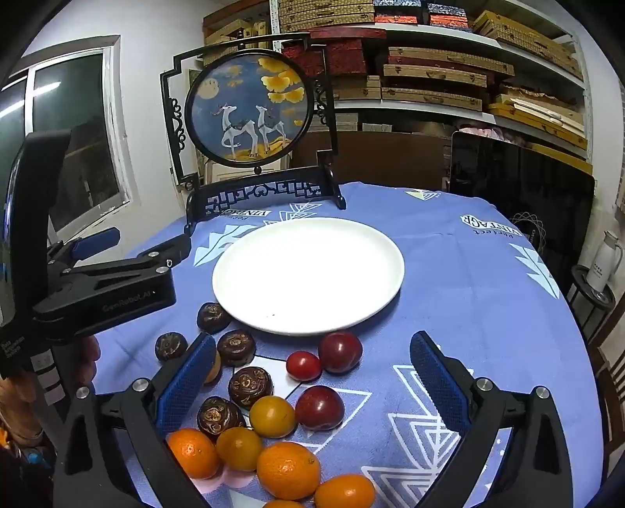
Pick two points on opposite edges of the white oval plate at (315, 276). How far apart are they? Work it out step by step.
Real size ≈ 24.1 cm
Opposite edges: (213, 288), (404, 264)
Size in pixels = √((404 − 213)² + (288 − 264)²) = 193 px
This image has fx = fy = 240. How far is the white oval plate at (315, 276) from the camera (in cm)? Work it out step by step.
Distance from the camera = focal length × real size / size in pixels = 240 × 24.1 / 193 = 30.0 cm
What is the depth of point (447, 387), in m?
0.071
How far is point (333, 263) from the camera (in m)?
0.352
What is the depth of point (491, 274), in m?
0.293
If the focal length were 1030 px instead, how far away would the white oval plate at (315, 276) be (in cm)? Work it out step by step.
Distance from the camera = focal length × real size / size in pixels = 1030 × 24.1 / 193 = 128.6 cm
